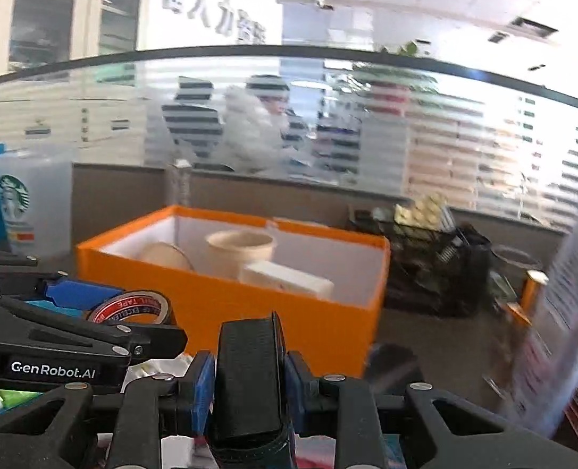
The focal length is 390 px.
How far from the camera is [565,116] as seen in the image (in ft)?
1.610

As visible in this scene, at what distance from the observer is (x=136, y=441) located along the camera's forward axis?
61 millimetres

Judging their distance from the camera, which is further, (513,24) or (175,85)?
(513,24)

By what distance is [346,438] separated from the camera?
67 millimetres

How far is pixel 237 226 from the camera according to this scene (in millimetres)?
503

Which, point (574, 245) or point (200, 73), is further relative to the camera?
point (200, 73)

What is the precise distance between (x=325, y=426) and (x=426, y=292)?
465 mm

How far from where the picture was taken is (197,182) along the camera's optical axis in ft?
2.147

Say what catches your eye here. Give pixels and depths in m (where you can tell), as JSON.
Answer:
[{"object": "orange box", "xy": [260, 300], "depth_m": 0.299}, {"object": "black wire basket", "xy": [436, 253]}]

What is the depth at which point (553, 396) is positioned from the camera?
22.2 centimetres

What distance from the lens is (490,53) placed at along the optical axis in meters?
4.331

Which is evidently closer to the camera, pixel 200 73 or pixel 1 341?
pixel 1 341

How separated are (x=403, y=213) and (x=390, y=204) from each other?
2.6cm

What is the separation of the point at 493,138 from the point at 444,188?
11.3 centimetres

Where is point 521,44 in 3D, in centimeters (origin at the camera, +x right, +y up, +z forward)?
(315.2, 256.1, 417.5)

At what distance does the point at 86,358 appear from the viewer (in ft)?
0.418

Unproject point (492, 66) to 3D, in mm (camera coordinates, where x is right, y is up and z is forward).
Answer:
(2700, 2228, 4384)

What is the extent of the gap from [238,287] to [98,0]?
133.8cm
